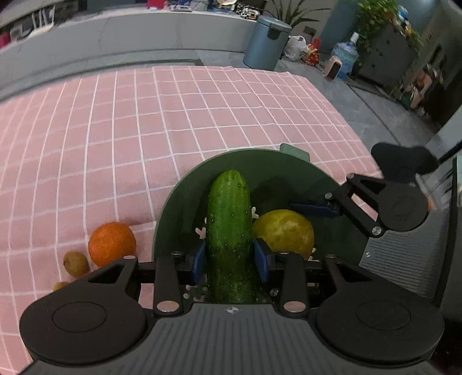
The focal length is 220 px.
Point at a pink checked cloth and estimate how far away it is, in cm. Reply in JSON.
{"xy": [173, 115], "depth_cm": 30.8}
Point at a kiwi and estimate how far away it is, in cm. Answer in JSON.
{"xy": [76, 262], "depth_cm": 15.1}
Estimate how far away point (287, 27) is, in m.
1.070
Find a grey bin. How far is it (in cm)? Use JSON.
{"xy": [264, 42], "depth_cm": 117.3}
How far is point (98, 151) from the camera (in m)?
0.240
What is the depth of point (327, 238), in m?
0.216
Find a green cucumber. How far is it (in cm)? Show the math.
Location: (229, 231)
Edges: (206, 239), (253, 235)
Apparent size = √((253 - 206)² + (239 - 235)²) = 47 px
Actual size ≈ 3.3 cm
Distance = focal length × actual size / apparent size = 220 × 3.3 / 47 = 15.4 cm
